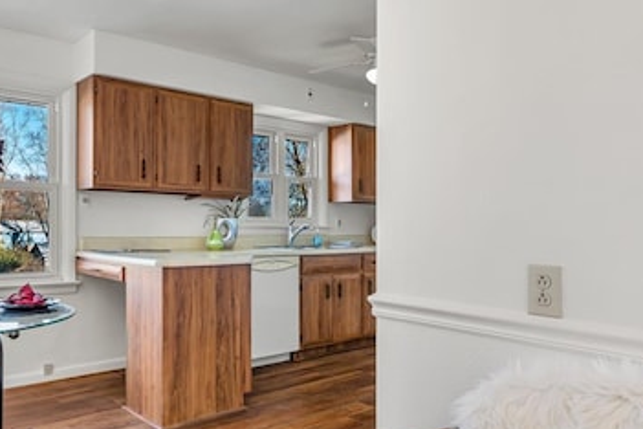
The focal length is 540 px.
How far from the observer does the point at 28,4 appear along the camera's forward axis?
3.01 m

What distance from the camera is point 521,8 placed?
4.78ft

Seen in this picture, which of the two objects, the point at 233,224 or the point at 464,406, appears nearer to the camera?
the point at 464,406

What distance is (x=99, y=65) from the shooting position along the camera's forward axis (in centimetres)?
351

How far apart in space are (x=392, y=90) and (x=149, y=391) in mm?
2125

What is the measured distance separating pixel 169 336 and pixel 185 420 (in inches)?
19.0

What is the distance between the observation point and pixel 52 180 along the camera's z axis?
11.8 ft

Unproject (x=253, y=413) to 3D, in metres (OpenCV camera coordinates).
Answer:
(-0.41, 1.17, 3.11)

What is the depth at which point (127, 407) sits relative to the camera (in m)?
3.02

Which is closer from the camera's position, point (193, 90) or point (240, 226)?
point (193, 90)

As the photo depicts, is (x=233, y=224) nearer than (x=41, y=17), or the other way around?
(x=41, y=17)

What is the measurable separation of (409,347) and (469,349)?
184 mm

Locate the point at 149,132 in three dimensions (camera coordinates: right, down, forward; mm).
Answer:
(-1255, -590, 3766)

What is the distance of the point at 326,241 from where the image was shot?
5.63 metres

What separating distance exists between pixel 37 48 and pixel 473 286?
337 centimetres

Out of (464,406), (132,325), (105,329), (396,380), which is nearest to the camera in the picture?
(464,406)

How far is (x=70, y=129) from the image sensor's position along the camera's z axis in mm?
3644

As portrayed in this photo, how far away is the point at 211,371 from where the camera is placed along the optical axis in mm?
2985

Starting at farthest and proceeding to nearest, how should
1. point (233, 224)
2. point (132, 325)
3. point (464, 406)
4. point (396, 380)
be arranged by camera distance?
point (233, 224) > point (132, 325) > point (396, 380) > point (464, 406)

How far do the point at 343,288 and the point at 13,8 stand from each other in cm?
327

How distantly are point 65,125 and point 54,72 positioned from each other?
375 millimetres

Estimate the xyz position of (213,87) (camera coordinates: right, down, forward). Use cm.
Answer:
(-87, -101, 421)

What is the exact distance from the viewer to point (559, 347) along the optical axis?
4.55 ft
